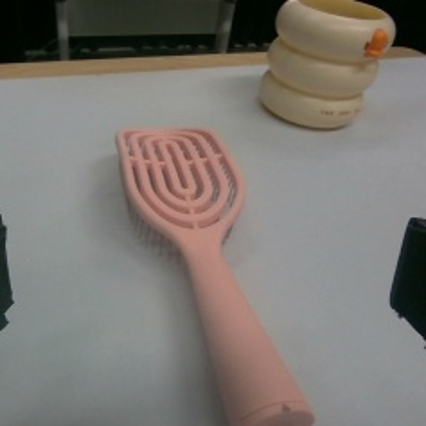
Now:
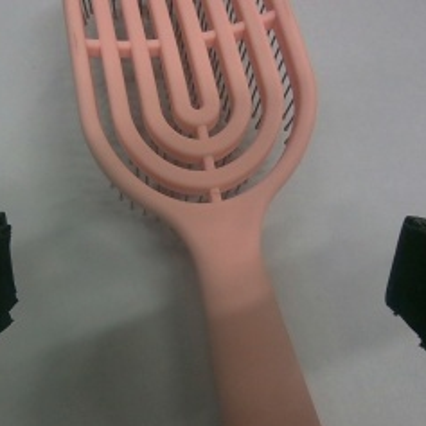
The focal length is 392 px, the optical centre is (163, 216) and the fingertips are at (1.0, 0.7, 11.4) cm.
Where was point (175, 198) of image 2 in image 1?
[174, 224]
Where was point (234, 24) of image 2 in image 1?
[202, 158]
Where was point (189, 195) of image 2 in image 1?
[182, 224]
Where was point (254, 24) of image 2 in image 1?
[212, 158]
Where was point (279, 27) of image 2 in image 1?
[224, 159]
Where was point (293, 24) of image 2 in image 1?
[231, 158]
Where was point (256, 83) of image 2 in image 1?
[214, 182]
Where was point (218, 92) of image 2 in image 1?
[195, 182]
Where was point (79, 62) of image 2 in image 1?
[126, 164]
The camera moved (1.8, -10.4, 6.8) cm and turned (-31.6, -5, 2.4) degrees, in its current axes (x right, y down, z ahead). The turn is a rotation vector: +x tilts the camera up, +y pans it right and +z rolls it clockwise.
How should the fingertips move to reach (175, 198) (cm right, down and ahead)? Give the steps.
Match in image 1: (174, 224)
Lens distortion: small
With the camera's turn undone = (174, 224) rotated by (31.6, 5, -2.4) degrees = (209, -17)
Shift in y = -17 − 198 = -215 px
Pixels from centre = -17 − 216 = -233 px
Depth = (focal length × move down − pixels from centre × move ahead) / shift = (392 × (-10.4) − (-233) × 6.8) / (-215) = (-4076.8 − (-1584.4)) / (-215) = -2492.4 / (-215) = 11.6 cm
Right of the camera = (x − centre x) × depth / focal length = (175 − 163) × 11.6 / 392 = 0.4 cm
Down from the camera = (y − centre y) × depth / focal length = (198 − 216) × 11.6 / 392 = -0.5 cm
Offset = (right, down, depth) − fingertips = (0.4, -0.5, 11.6) − (1.0, 0.7, 11.4) = (-0.6, -1.2, 0.2) cm
Between the fingers? maybe
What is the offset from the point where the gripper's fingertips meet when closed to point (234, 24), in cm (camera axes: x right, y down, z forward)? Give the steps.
Match in image 1: (202, 158)
Lens distortion: small
With the camera's turn undone = (202, 158) rotated by (31.6, 5, -2.4) degrees = (246, -120)
Shift in y = -120 − 24 = -144 px
Pixels from centre = -120 − 216 = -336 px
Depth = (focal length × move down − pixels from centre × move ahead) / shift = (392 × (-10.4) − (-336) × 6.8) / (-144) = (-4076.8 − (-2284.8)) / (-144) = -1792 / (-144) = 12.4 cm
Right of the camera = (x − centre x) × depth / focal length = (234 − 163) × 12.4 / 392 = 2.2 cm
Down from the camera = (y − centre y) × depth / focal length = (24 − 216) × 12.4 / 392 = -6.1 cm
Offset = (right, down, depth) − fingertips = (2.2, -6.1, 12.4) − (1.0, 0.7, 11.4) = (1.2, -6.8, 1.0) cm
Between the fingers? no
